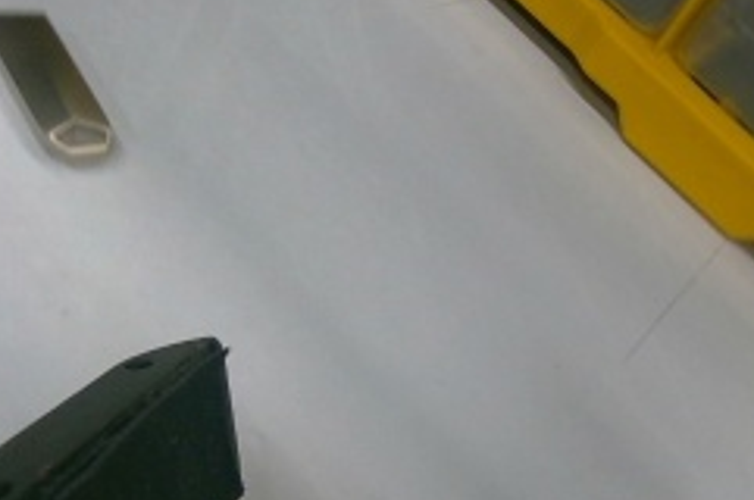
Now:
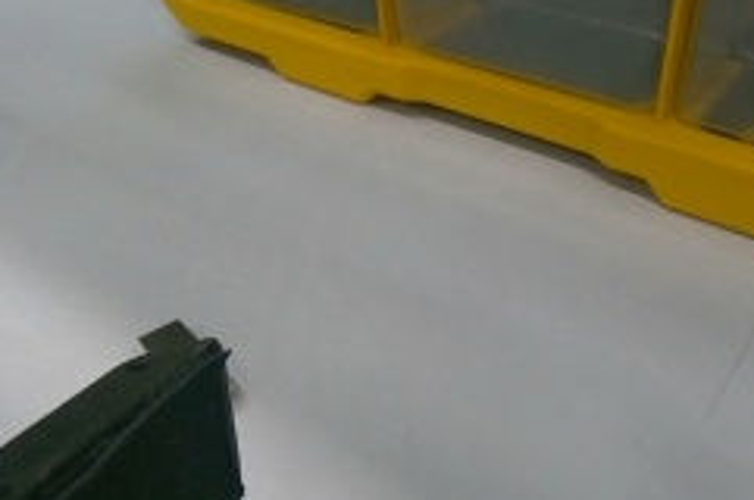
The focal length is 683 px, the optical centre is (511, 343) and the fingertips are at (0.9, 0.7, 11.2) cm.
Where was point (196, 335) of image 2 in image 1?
[67, 46]
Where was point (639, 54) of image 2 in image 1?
out of view
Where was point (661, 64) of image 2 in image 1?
[683, 0]
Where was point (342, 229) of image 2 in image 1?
[283, 1]
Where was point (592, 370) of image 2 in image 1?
[527, 278]
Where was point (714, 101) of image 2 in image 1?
[706, 55]
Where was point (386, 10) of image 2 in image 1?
out of view
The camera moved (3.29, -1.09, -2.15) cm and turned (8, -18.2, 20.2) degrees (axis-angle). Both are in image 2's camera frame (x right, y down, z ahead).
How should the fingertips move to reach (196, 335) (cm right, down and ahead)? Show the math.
Match in image 1: (67, 46)
Lens distortion: small
Corrected for the turn = (67, 46) rotated by (-8, 18.2, -20.2) degrees = (292, 291)
Disparity in x = 292 - 196 = 96 px
Pixels from centre = 292 - 511 = -219 px
Depth = (focal length × move right - pixels from centre × move ahead) / disparity = (683 × 3.29 - (-219) × (-2.15)) / 96 = (2247.07 - 470.85) / 96 = 1776.22 / 96 = 18.5 cm
Right of the camera = (x - centre x) × depth / focal length = (196 - 511) × 18.5 / 683 = -8.5 cm
Down from the camera = (y - centre y) × depth / focal length = (335 - 343) × 18.5 / 683 = -0.2 cm
From the fingertips = (right, down, depth) - fingertips = (-8.5, -0.2, 18.5) - (0.9, 0.7, 11.2) = (-9.4, -0.9, 7.3) cm
Between the fingers? no
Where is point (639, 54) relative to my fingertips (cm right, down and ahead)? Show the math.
Match in image 1: out of view, so can't triangulate
Estimated depth ≈ 22.0 cm
Right of the camera = (x - centre x) × depth / focal length = (639 - 511) × 22.0 / 683 = 4.1 cm
Down from the camera = (y - centre y) × depth / focal length = (54 - 343) × 22.0 / 683 = -9.3 cm
From the fingertips = (right, down, depth) - fingertips = (4.1, -9.3, 22.0) - (0.9, 0.7, 11.2) = (3.2, -10.0, 10.8) cm
Between the fingers? no
